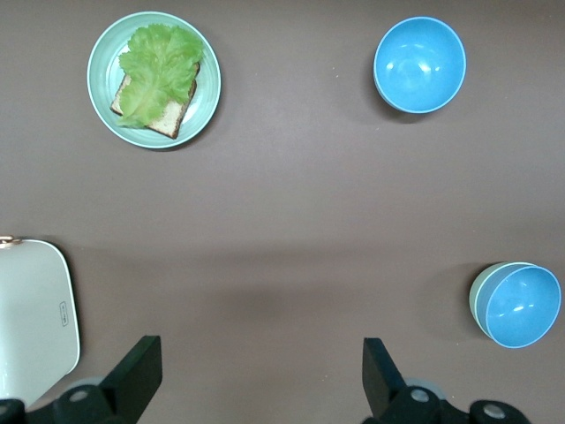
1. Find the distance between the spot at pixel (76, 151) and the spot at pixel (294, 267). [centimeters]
About 39.5 centimeters.
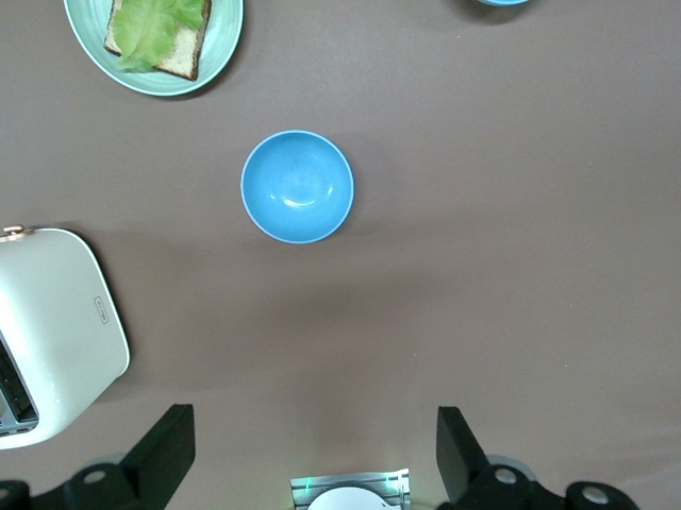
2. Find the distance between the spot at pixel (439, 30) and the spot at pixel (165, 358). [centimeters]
About 58.1 centimeters.
